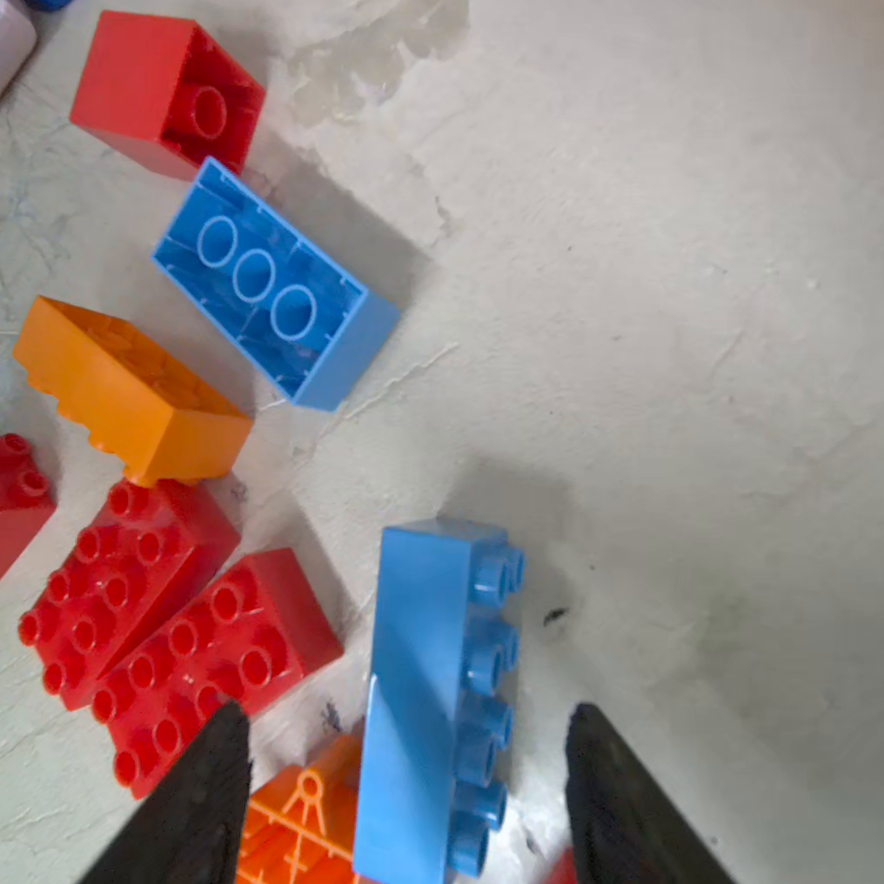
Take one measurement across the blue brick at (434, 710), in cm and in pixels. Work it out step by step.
Actual span: about 3.3 cm
Opposite edges: (368, 705), (512, 717)
Span in pixels = sqrt((512 - 368)^2 + (717 - 705)^2) = 144 px
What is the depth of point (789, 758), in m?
0.119
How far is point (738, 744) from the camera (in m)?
0.123
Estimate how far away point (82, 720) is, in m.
0.193
